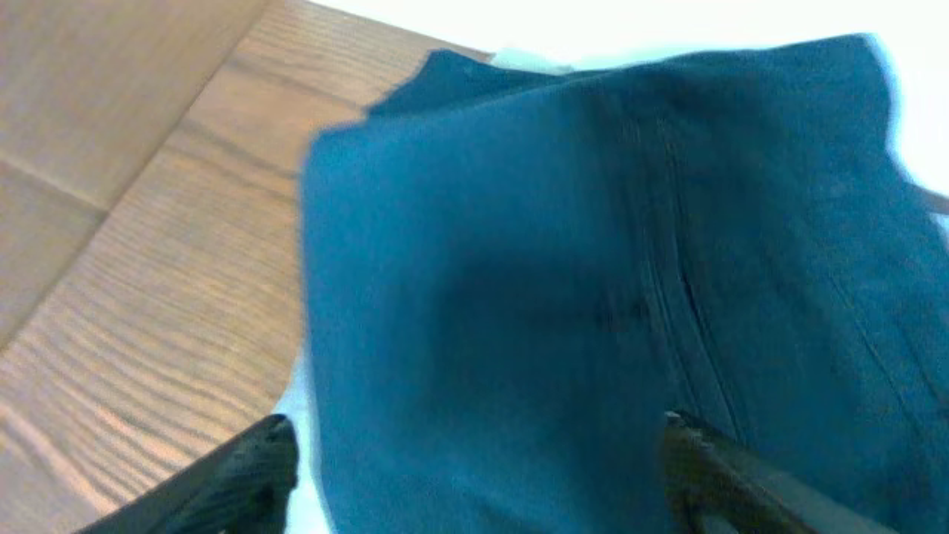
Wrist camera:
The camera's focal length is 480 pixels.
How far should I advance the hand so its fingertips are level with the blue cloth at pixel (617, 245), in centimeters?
approx. 11 centimeters
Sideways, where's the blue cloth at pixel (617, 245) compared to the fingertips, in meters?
0.06 meters to the right
